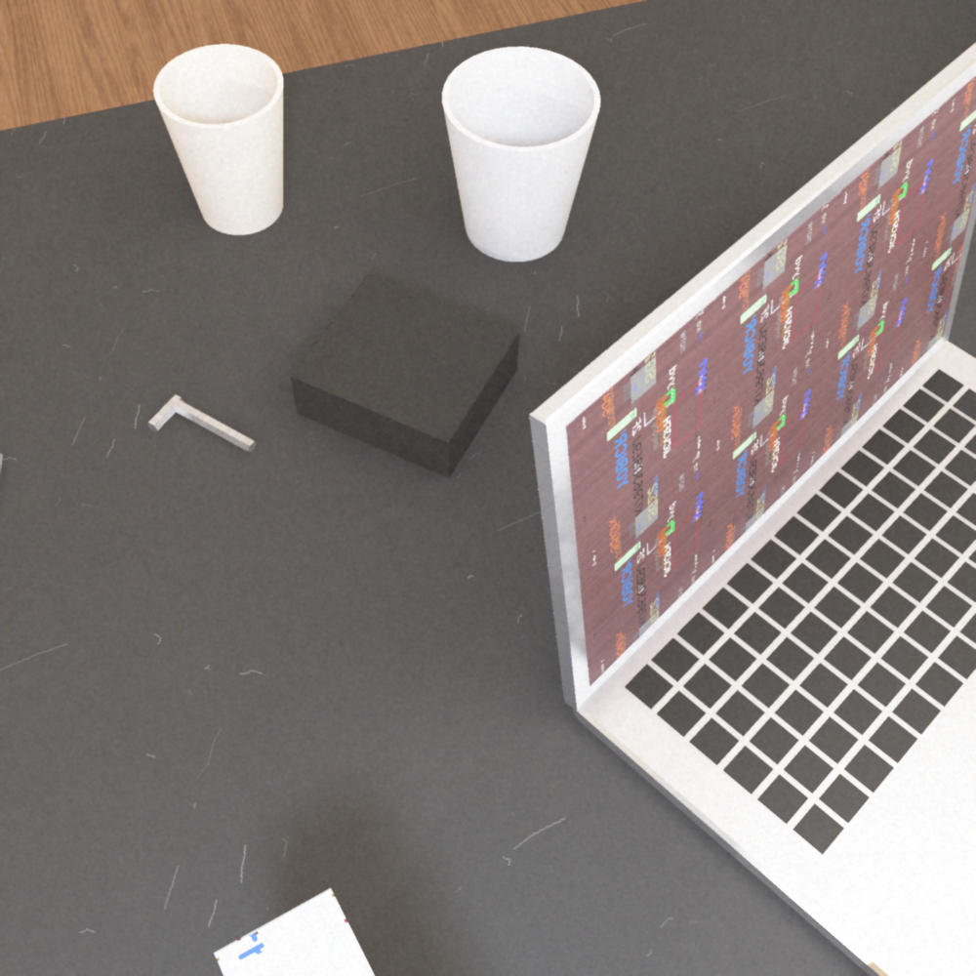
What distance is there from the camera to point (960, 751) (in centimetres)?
56.1

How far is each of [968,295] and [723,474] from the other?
0.267 metres

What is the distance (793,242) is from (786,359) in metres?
0.066

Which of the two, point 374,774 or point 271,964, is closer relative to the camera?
point 271,964

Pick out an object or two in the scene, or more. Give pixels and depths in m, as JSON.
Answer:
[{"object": "hex key", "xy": [200, 420], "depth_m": 0.663}]

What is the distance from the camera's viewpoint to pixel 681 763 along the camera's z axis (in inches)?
21.87

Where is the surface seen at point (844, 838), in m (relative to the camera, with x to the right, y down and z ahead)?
(0.153, 0.150, 0.538)

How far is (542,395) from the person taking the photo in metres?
0.683

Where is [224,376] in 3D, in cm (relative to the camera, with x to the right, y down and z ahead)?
(-14.4, -6.1, 68.7)

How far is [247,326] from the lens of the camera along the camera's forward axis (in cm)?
70.7

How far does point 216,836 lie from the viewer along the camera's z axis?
0.546 meters

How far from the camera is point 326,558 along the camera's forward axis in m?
0.624

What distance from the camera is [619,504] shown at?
0.497 metres

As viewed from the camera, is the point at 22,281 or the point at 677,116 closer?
the point at 22,281

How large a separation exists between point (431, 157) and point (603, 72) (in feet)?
0.461

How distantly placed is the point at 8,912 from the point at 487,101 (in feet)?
1.591

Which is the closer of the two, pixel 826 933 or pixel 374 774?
pixel 826 933

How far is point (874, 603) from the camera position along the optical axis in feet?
1.971
